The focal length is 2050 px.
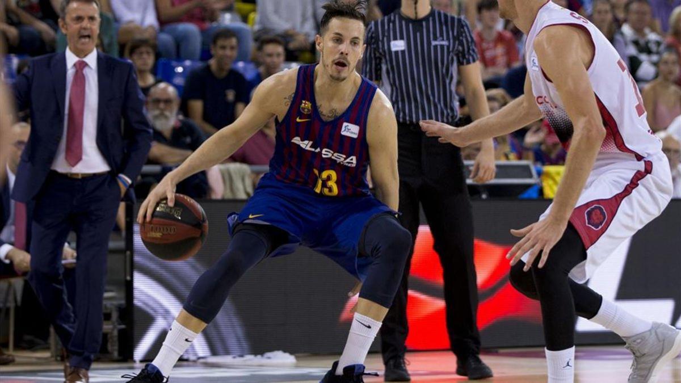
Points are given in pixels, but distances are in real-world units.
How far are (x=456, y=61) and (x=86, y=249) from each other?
2383 mm

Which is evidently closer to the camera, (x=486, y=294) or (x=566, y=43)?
(x=566, y=43)

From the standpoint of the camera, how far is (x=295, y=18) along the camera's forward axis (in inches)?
845

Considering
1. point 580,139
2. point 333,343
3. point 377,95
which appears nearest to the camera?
point 580,139

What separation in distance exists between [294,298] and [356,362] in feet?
17.8

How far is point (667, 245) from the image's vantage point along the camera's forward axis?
15.7 meters

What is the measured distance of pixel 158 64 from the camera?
63.1ft

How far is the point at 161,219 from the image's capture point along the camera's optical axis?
8.92 m

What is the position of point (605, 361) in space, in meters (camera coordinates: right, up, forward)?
(1.68, -1.08, 13.06)

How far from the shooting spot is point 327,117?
9.24 metres

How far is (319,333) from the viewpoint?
14.1m

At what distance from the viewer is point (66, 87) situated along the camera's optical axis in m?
11.7

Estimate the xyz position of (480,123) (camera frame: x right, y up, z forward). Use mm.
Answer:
(620, 300, 9062)

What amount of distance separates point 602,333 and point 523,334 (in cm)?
69

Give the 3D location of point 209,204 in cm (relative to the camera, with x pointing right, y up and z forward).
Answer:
(-87, -9, 1362)

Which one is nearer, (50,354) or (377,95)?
(377,95)

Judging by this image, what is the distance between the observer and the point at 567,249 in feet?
24.5

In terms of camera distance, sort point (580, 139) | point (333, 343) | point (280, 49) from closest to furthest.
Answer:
point (580, 139), point (333, 343), point (280, 49)

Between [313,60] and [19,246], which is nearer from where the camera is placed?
[19,246]

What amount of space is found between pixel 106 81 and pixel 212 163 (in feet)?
9.85

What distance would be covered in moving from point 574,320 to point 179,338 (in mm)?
1557

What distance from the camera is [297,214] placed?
29.6 ft

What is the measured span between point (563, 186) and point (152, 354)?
6.50 m
